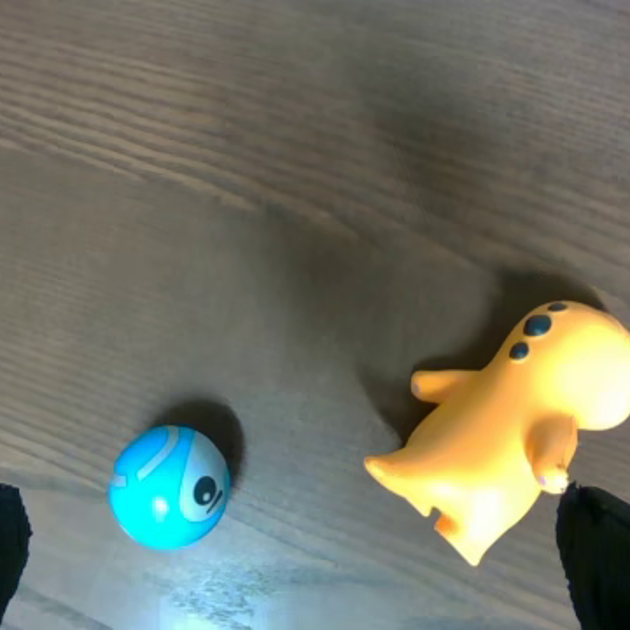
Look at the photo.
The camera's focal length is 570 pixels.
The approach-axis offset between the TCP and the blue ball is 0.13 meters.
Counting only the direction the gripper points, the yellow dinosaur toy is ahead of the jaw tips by 0.13 meters.
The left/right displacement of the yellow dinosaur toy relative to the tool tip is 0.09 meters right.
